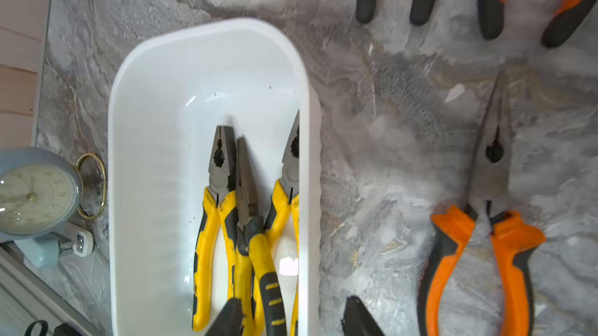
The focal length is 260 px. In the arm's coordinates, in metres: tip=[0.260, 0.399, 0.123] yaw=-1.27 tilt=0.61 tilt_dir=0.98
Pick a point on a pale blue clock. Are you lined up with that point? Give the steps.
Pale blue clock: pixel (26, 194)
Where the gripper would land if lowered vertically: (356, 240)
Offset right in the image ≈ -0.305 m
Offset up in the image ≈ 0.022 m
Image right, in the arm's axes = (cos(yaw), sin(yaw)) = (cos(-1.27), sin(-1.27)) = (0.296, -0.955)
Image up, in the arm's axes = (-sin(yaw), cos(yaw)) = (0.955, 0.296)
Move = offset right × image right + offset up × image up = -0.305 × (0.296, -0.955) + 0.022 × (0.955, 0.296) = (-0.069, 0.298) m
Goal = tip + move = (0.260, 0.399) + (-0.069, 0.298) = (0.191, 0.697) m
Length of the move = √((-0.069)² + 0.298²) = 0.306 m
Lined up (within 0.02 m)? 0.306 ≥ 0.02, so no
